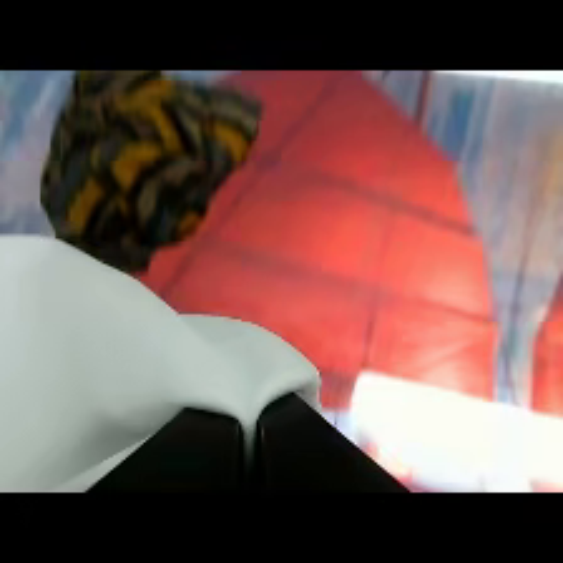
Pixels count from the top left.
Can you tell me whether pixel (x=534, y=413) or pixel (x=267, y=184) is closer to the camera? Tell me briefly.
Closer: pixel (x=534, y=413)

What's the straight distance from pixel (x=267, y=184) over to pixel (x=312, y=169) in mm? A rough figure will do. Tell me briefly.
They're about 59 millimeters apart.

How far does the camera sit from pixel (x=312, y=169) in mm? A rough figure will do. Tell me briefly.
714 millimeters, roughly.

